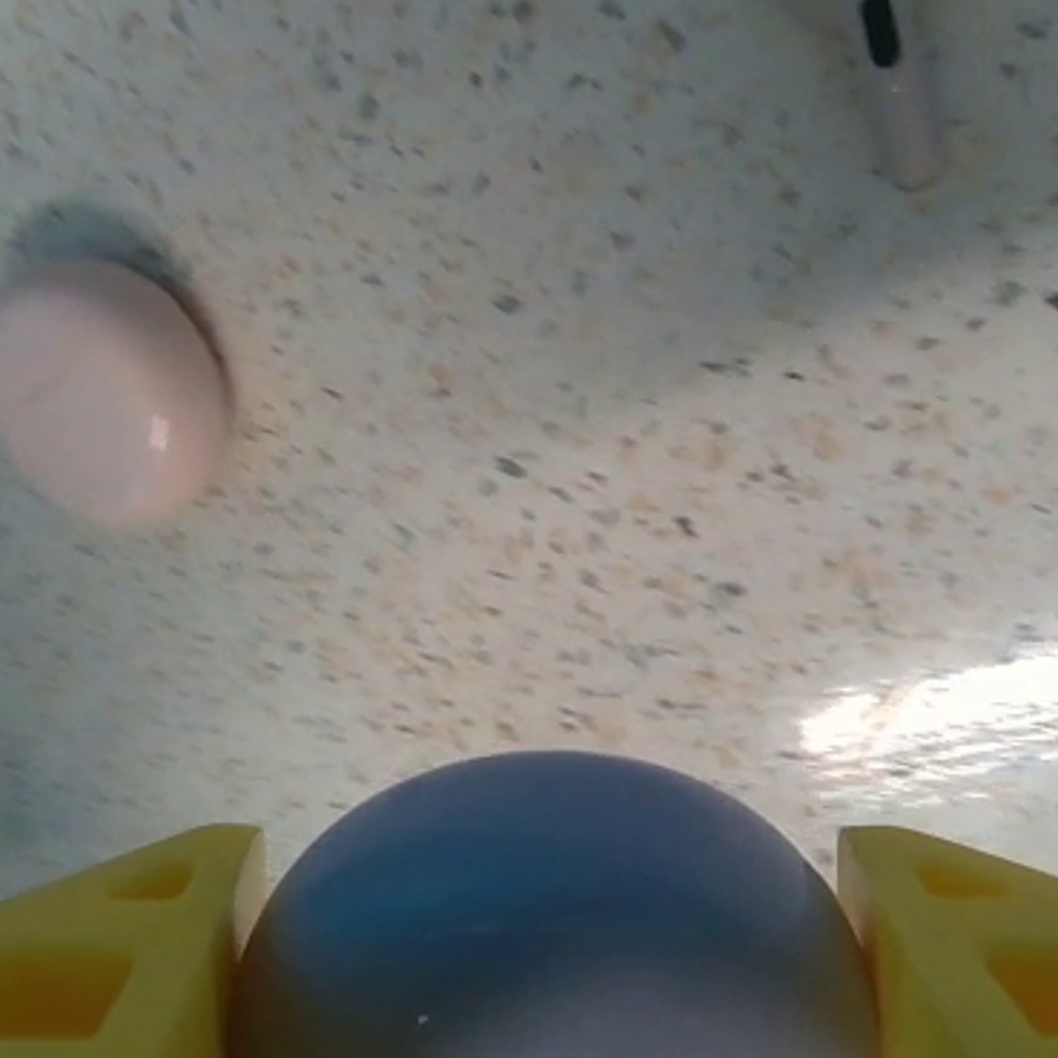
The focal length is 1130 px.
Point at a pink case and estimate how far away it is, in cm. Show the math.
Location: (107, 388)
Edges: (34, 267), (176, 512)
Size in the image = sqrt((176 - 34)^2 + (512 - 267)^2) = 283 px
Actual size ≈ 4.7 cm
Depth = focal length * actual size / size in the image = 1130 * 4.7 / 283 = 18.8 cm
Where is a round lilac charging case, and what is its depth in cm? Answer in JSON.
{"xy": [551, 961], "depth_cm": 7.5}
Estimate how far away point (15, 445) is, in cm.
20.1
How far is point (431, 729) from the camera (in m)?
0.208
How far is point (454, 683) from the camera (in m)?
0.201
